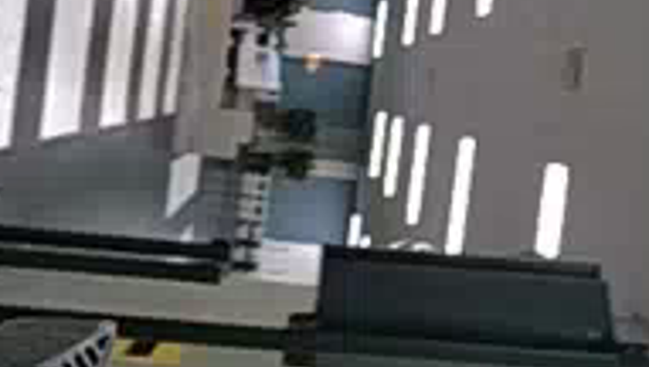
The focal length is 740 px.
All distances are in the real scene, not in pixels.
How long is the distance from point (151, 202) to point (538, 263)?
4426 mm

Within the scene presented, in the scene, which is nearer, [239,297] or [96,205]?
[239,297]

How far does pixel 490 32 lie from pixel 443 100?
5.554 ft

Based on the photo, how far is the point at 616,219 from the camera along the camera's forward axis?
3.567 meters

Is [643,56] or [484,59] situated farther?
[484,59]

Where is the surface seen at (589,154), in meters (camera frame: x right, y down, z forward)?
(1.471, -0.159, 3.974)

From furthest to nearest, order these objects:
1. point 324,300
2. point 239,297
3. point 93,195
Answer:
point 93,195 > point 239,297 > point 324,300

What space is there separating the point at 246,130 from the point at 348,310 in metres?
5.904

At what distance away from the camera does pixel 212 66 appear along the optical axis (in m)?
6.893

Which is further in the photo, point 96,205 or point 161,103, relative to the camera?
point 161,103

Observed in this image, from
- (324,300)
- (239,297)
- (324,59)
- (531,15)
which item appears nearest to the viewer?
(324,300)

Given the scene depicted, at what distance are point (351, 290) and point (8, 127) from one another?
170.7cm

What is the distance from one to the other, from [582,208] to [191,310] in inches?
91.33

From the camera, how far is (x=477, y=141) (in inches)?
249.24

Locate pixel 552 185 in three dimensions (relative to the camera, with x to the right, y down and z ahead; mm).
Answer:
(1399, 10, 4436)

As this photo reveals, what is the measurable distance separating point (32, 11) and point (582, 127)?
288.0 cm

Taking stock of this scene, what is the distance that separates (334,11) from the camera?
1346.4 cm

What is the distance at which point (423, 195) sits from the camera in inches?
321.70

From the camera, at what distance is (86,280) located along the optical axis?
2.811m

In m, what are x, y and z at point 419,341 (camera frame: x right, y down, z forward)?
(0.216, 0.350, 1.675)

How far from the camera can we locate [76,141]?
3.691 m

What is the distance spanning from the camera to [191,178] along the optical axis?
7.797m

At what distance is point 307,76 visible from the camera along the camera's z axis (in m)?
13.626
